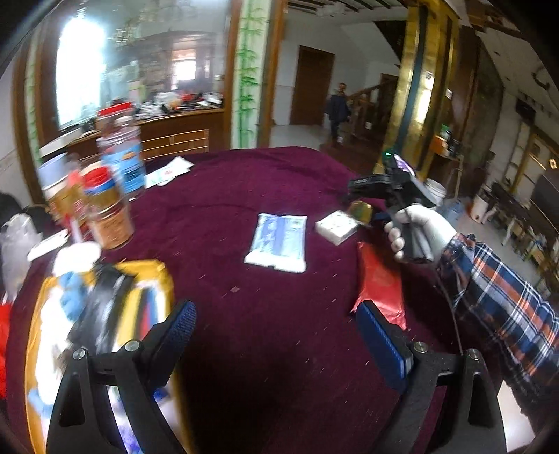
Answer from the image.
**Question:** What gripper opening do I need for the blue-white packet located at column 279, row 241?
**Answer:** I'd estimate 8.6 centimetres.

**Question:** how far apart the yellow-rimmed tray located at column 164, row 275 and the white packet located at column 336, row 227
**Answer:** They're about 29.7 centimetres apart.

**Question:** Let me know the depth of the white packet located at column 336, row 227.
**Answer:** It's roughly 38.4 centimetres from the lens.

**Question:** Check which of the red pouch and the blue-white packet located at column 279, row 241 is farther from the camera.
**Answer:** The blue-white packet is further.

